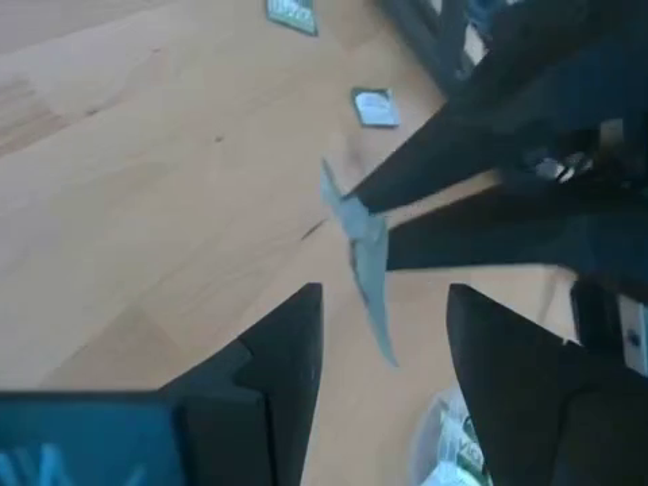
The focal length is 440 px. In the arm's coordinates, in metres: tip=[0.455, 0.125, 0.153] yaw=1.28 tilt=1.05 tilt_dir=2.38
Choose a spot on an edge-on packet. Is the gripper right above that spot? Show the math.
Edge-on packet: pixel (363, 263)
Going straight down, the gripper lands at: (165, 406)
Gap right in the image ~ -0.007 m (measured in the arm's xy plane; from this camera angle, the point appears right of the landing spot)
Gap up in the image ~ 0.013 m
Image right, in the arm's axes = (cos(yaw), sin(yaw)) = (cos(1.28), sin(1.28)) = (0.287, 0.958)
Image up, in the arm's axes = (-sin(yaw), cos(yaw)) = (-0.958, 0.287)
Move = gap right * image right + gap up * image up = -0.007 * (0.287, 0.958) + 0.013 * (-0.958, 0.287) = (-0.014, -0.003) m
Goal = tip + move = (0.455, 0.125) + (-0.014, -0.003) = (0.441, 0.122) m
Length of the move = sqrt((-0.014)**2 + (-0.003)**2) = 0.014 m
Lined up (within 0.02 m)? 0.014 < 0.02, so yes
